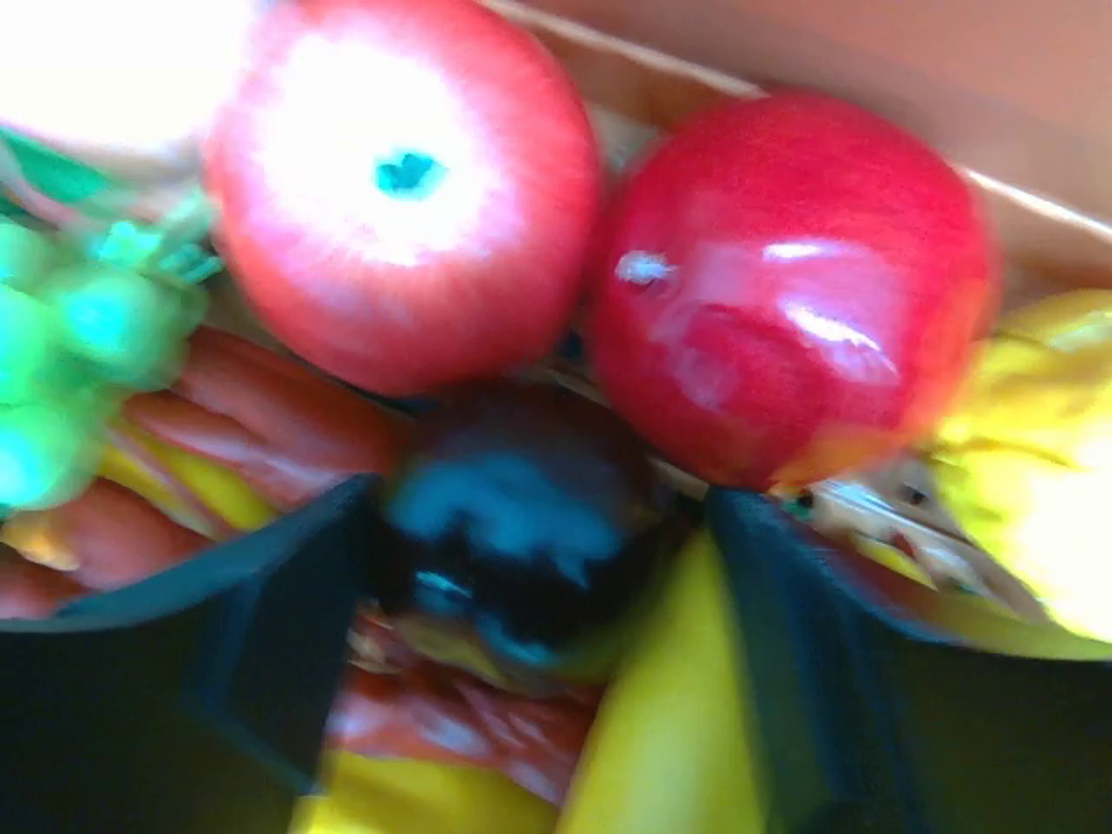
Q: The deeper red apple seen at (796, 287) less wide than 40 mm? True or false?
A: False.
Q: Estimate the distance from the camera to the deeper red apple seen at (796, 287). Reply in plain English.
A: Roughly 109 mm from the viewpoint.
